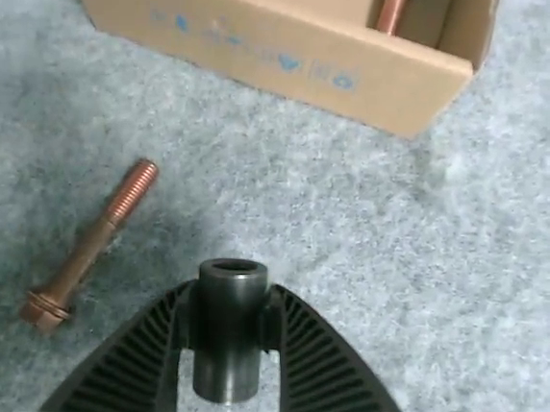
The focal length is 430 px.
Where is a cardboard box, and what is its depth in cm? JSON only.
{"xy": [301, 41], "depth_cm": 15.4}
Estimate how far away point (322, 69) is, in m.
0.16
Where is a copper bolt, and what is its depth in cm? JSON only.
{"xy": [44, 310], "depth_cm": 15.4}
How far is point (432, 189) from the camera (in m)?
0.18
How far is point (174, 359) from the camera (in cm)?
10.1
